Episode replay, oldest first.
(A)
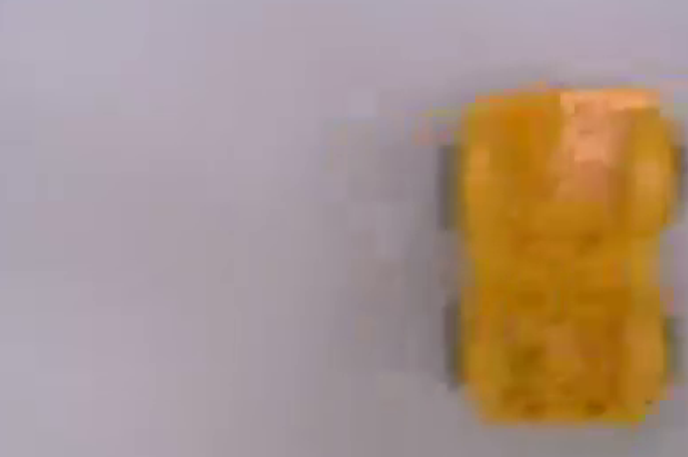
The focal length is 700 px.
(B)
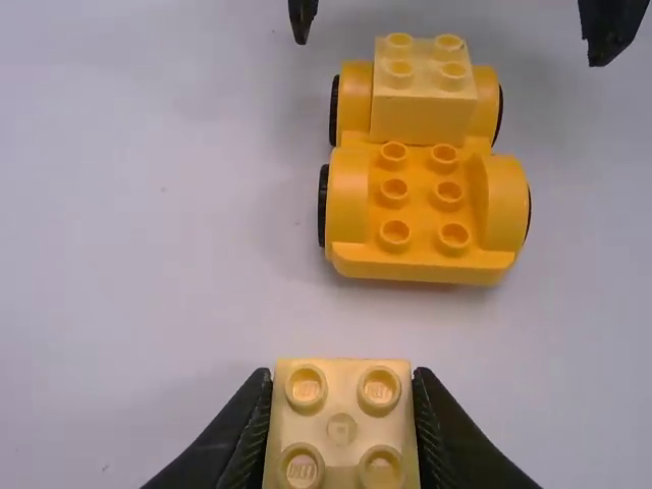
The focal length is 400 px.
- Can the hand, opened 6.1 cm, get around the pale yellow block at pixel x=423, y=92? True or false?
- true
